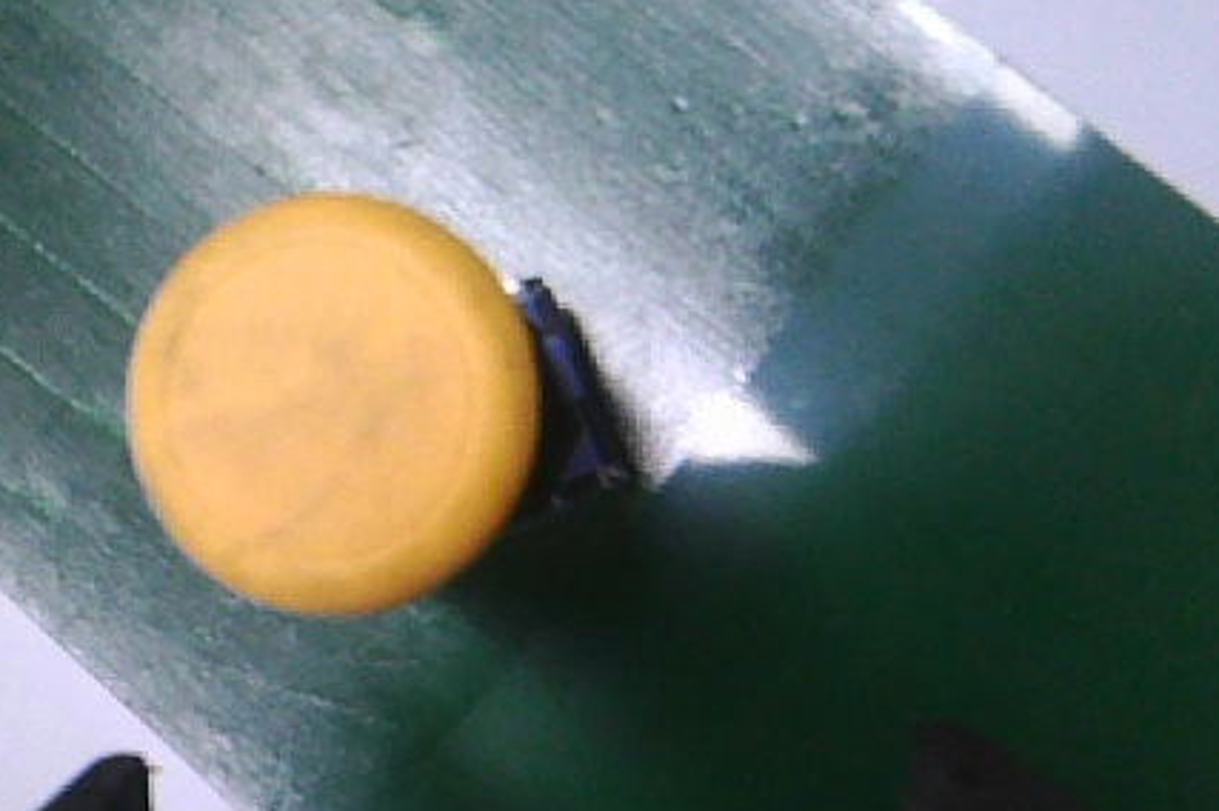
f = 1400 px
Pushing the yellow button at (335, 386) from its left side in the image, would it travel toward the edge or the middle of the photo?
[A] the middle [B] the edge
[A] the middle
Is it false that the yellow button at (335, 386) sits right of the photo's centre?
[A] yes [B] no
[A] yes
